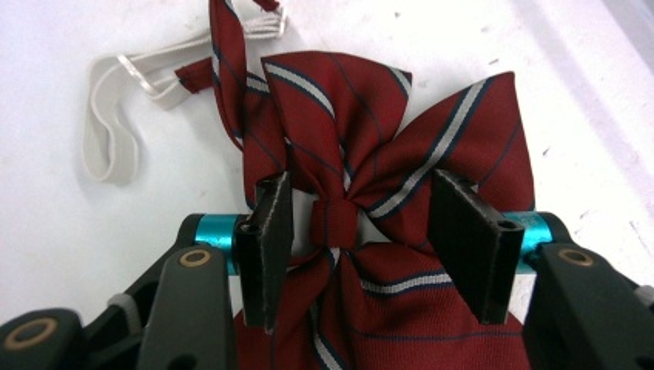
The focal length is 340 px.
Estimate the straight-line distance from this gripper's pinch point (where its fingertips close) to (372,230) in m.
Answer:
0.01

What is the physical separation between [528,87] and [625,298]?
0.358ft

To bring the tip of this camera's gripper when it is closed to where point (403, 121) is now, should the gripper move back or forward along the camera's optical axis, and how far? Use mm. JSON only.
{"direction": "forward", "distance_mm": 19}

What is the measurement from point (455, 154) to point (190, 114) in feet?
0.31

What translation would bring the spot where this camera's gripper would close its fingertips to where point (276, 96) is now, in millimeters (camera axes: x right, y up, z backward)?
(-26, 36, 0)

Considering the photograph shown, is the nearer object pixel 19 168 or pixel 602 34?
pixel 19 168

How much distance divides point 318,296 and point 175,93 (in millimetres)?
88

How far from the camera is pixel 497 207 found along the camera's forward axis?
0.320 ft

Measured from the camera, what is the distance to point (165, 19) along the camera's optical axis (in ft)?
0.43

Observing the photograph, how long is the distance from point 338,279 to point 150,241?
6.7 cm

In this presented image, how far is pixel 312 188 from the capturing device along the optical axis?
0.335ft

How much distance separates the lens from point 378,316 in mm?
108

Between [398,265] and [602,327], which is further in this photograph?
[398,265]

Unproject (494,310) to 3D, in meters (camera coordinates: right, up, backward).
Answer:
(0.035, -0.026, -0.069)

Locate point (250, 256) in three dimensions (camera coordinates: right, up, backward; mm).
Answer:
(-15, -14, -66)

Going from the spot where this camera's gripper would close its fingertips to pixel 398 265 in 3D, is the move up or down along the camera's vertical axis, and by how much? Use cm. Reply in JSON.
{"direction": "down", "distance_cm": 2.0}

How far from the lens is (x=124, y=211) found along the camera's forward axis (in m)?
0.12

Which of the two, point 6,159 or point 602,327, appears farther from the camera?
point 6,159

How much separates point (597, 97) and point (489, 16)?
5.7 centimetres

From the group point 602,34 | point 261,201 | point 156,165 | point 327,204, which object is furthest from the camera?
point 602,34

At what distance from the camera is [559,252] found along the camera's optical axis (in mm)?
64

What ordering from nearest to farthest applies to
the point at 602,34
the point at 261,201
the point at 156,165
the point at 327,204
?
the point at 261,201 → the point at 327,204 → the point at 156,165 → the point at 602,34

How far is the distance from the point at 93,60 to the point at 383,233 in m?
0.12

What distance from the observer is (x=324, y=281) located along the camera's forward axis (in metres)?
0.10

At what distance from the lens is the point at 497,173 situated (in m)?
0.10

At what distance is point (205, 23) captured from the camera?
5.15 inches

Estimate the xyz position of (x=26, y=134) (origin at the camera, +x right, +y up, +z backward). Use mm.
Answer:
(-108, 18, -119)
